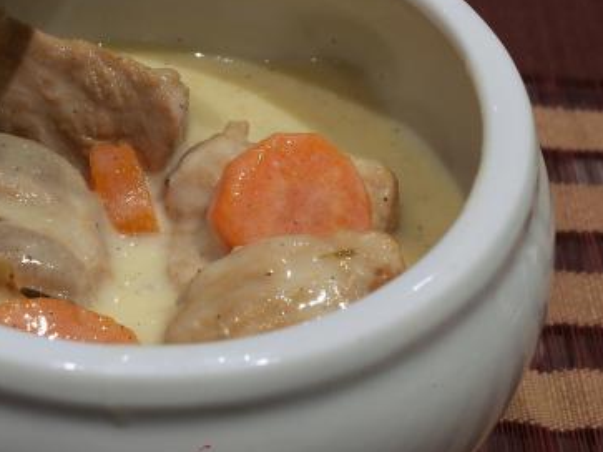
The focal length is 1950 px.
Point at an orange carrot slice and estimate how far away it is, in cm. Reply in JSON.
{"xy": [289, 191], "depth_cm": 34.1}
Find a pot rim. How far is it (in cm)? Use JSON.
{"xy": [190, 361], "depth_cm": 27.1}
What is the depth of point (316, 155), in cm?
34.8
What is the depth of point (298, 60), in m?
0.381
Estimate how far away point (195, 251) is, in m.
0.341
